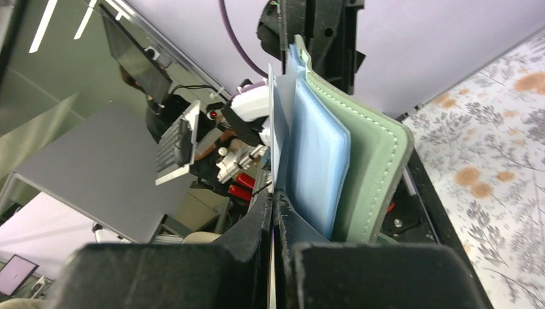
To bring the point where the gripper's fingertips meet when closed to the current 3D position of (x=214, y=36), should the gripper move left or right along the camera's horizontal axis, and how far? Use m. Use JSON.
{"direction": "left", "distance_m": 0.159}

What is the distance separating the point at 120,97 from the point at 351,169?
9.912ft

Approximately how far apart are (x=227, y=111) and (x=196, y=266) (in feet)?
1.820

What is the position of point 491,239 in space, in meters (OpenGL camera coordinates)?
(0.306, -0.116, -0.387)

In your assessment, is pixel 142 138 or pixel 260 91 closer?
pixel 260 91

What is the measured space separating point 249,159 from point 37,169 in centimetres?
146.0

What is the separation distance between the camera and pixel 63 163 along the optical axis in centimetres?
190.7

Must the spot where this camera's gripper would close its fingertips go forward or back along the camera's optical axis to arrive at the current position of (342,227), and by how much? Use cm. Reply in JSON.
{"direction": "back", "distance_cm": 5.4}

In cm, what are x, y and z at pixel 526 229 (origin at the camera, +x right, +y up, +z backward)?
(33.4, -9.5, -36.5)

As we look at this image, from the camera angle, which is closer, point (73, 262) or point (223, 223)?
point (73, 262)

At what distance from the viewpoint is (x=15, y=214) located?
99.19 inches

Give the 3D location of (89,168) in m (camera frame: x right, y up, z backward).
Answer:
(-1.350, -0.081, -1.997)

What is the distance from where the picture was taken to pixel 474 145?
50.5 centimetres

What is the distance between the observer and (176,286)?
0.101 ft

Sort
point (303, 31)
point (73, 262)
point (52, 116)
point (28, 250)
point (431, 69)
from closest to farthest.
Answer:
1. point (73, 262)
2. point (303, 31)
3. point (431, 69)
4. point (28, 250)
5. point (52, 116)

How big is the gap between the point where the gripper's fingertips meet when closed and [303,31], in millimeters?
157

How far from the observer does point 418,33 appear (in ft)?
2.189

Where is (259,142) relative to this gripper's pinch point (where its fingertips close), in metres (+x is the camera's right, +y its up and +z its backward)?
(-0.034, 0.052, -0.472)

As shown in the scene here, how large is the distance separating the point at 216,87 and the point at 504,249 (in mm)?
717

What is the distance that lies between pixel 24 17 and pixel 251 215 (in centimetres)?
324.1

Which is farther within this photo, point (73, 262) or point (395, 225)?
point (395, 225)

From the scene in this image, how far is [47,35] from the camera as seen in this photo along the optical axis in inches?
93.20

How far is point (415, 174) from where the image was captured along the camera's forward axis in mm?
570

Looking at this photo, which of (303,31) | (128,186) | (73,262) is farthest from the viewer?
(128,186)

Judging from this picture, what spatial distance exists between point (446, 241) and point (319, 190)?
0.438m

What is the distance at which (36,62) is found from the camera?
2.524 meters

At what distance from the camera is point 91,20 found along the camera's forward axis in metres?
2.264
